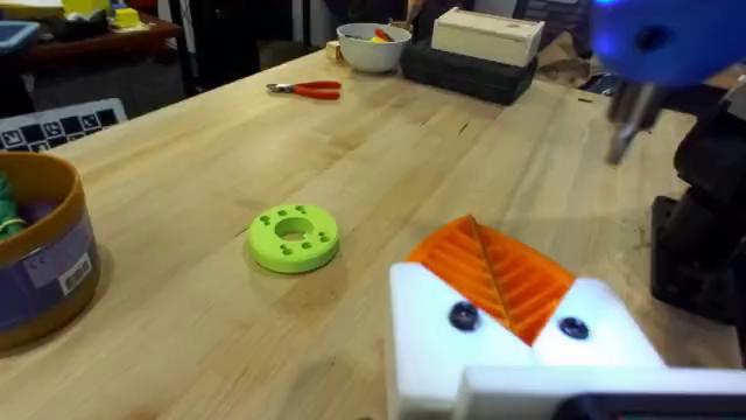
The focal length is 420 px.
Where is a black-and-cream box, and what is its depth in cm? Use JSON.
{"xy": [478, 53], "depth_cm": 79.3}
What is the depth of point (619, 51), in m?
0.09
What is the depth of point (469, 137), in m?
0.67
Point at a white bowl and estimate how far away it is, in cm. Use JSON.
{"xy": [373, 43], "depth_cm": 80.7}
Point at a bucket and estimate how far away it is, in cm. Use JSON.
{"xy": [42, 257], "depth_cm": 28.9}
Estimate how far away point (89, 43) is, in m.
1.27
